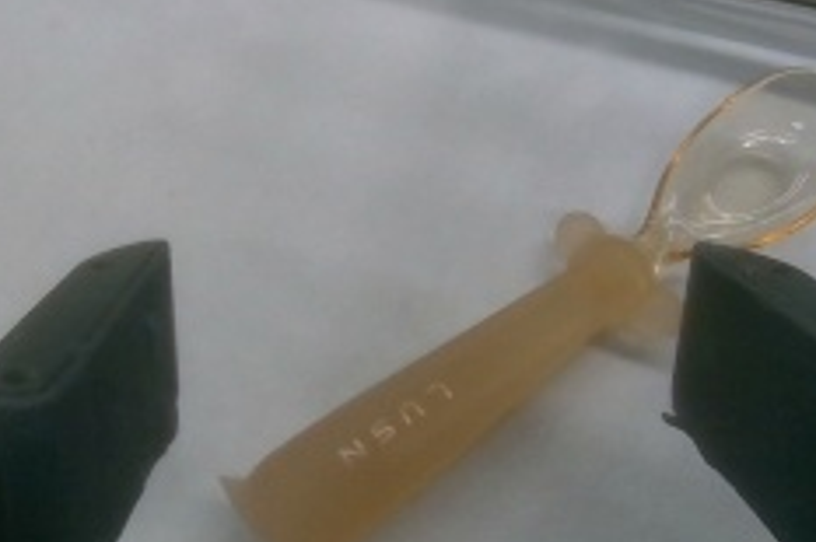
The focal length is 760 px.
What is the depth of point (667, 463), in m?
0.13
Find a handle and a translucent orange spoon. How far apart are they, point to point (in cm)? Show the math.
Handle: pixel (327, 487), depth ≈ 11.1 cm
Translucent orange spoon: pixel (772, 155), depth ≈ 15.2 cm
Difference in the image plane ≈ 10.2 cm
Depth difference = 15.2 - 11.1 = 4.1 cm
Distance = √(difference in the image plane² + depth difference²) = √(10.2² + 4.1²) = 11.0 cm
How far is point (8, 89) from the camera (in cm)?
17.2
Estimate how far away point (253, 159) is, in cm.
15.9
